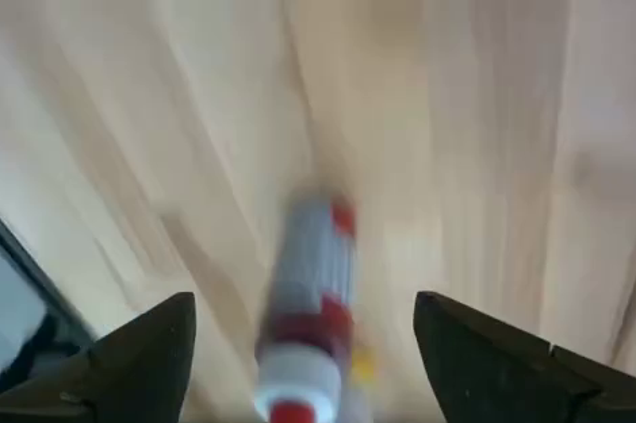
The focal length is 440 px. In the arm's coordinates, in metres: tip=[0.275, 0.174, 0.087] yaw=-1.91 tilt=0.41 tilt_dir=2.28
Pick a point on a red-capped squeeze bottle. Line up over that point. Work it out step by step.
Red-capped squeeze bottle: at (305, 339)
Spot straight below the gripper: (349, 143)
Gap right in the image ≈ -0.004 m
Gap up in the image ≈ -0.028 m
Image right, in the arm's axes = (cos(yaw), sin(yaw)) = (cos(-1.91), sin(-1.91)) = (-0.333, -0.943)
Image up, in the arm's axes = (-sin(yaw), cos(yaw)) = (0.943, -0.333)
Move = gap right × image right + gap up × image up = -0.004 × (-0.333, -0.943) + (-0.028) × (0.943, -0.333) = (-0.025, 0.013) m
Goal = tip + move = (0.275, 0.174) + (-0.025, 0.013) = (0.250, 0.187) m
Length of the move = √((-0.025)² + 0.013²) = 0.028 m
Lined up before moving (within 0.02 m)? 0.028 ≥ 0.02, so no
